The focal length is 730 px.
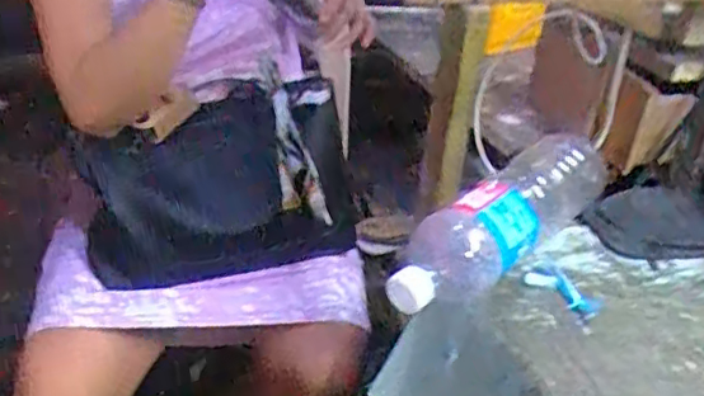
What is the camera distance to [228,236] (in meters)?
1.036

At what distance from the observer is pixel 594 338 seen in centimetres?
58.3

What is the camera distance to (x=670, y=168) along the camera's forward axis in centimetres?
76.2

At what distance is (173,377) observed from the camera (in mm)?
1048

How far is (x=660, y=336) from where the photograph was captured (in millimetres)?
586

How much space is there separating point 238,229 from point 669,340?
64.6 cm

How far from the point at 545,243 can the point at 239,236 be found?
0.542m

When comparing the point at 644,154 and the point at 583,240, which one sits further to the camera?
the point at 644,154

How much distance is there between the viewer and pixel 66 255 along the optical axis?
0.909 metres

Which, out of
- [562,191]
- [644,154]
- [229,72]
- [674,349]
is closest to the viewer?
[674,349]

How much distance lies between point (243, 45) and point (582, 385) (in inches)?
24.21

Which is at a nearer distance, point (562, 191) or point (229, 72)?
point (562, 191)

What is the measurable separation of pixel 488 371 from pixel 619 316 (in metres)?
0.119

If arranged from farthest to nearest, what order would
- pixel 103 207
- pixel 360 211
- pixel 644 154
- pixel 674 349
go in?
pixel 360 211 → pixel 103 207 → pixel 644 154 → pixel 674 349

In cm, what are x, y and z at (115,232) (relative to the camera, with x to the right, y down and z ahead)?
(-29.5, 4.4, 91.0)

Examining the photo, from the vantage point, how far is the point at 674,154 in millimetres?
757

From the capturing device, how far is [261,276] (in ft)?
2.985

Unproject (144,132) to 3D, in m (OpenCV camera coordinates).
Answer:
(-0.251, -0.079, 0.882)

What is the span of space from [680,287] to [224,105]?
54.6cm

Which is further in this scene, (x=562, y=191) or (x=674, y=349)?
(x=562, y=191)

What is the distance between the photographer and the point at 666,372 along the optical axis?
551 millimetres

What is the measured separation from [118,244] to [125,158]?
0.391ft

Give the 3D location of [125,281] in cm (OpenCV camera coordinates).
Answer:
(-29.3, 10.7, 94.3)
